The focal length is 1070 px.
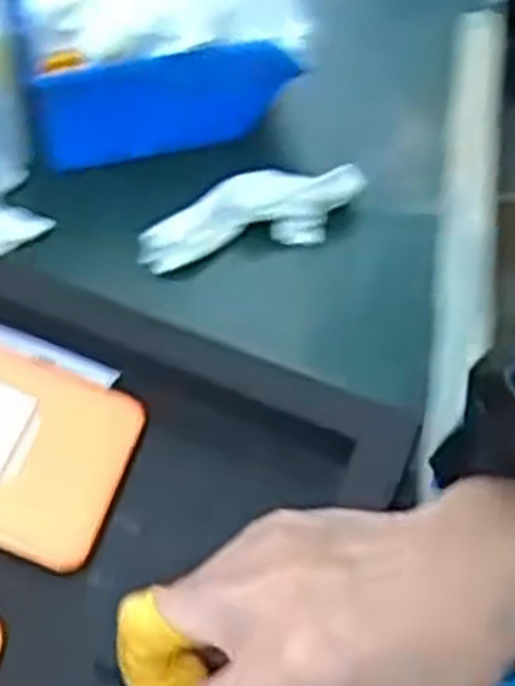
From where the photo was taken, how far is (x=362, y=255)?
1.657ft

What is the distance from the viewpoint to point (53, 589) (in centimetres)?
38.2

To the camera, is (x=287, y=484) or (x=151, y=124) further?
(x=151, y=124)

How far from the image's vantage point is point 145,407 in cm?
42.7

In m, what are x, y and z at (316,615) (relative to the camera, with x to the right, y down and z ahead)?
(0.017, 0.080, 0.320)

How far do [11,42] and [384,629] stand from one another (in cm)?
30.1

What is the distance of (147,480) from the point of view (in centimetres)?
40.9

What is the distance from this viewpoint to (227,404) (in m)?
0.43

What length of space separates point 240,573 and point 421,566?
0.185 feet

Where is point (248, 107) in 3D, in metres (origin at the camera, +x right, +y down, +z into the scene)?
(-0.005, -0.113, 0.512)

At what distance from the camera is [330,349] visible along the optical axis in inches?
19.48

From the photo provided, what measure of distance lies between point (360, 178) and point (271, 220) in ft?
0.15

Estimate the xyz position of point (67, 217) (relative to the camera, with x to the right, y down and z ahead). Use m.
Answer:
(-0.090, -0.060, 0.499)

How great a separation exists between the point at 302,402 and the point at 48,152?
0.20 m

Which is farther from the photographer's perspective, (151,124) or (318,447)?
(151,124)

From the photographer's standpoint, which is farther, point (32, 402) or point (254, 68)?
point (254, 68)

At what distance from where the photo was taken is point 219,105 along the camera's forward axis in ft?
1.66

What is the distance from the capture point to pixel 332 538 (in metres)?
0.35

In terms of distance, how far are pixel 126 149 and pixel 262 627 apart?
277 mm

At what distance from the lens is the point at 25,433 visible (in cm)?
40.3

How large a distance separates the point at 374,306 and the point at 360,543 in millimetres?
172
